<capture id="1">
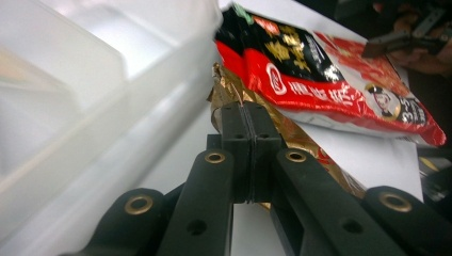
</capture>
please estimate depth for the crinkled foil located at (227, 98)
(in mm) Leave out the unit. 135
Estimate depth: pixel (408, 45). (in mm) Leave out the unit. 250
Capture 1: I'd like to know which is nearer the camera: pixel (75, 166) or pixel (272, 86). pixel (75, 166)
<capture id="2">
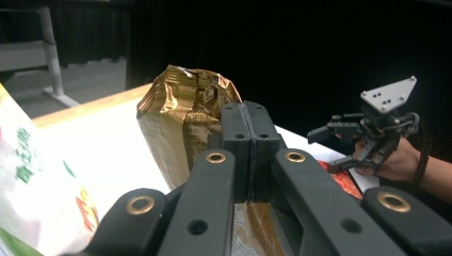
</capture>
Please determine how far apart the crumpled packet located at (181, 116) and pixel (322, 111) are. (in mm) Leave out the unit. 1019
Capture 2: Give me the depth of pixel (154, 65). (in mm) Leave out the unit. 1439
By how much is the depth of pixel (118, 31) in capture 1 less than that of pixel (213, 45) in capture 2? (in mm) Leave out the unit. 1004
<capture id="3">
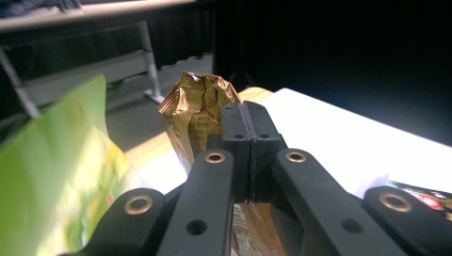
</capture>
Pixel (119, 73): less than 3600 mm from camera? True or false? True.
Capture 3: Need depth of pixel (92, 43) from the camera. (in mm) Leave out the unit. 1650
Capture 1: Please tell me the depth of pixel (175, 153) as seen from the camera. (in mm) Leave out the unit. 167
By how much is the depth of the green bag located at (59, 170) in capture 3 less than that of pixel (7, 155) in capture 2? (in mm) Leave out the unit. 55
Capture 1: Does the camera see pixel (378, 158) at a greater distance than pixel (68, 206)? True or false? True.
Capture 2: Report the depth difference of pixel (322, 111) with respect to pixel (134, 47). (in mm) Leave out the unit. -391
